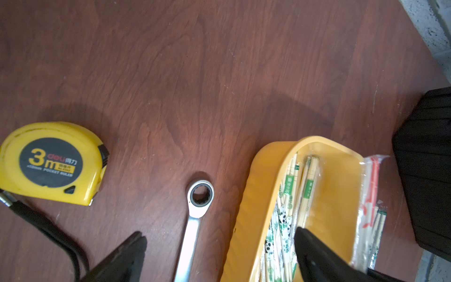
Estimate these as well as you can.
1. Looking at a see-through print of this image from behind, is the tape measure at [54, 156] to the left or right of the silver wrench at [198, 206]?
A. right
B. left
A. right
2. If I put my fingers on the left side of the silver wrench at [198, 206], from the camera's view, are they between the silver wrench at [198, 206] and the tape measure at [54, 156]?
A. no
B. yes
B. yes
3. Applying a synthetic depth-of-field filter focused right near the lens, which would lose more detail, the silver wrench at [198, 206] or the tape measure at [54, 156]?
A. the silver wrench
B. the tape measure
A. the silver wrench
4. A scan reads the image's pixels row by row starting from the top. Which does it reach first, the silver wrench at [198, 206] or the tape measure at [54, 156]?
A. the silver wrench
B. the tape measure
B. the tape measure
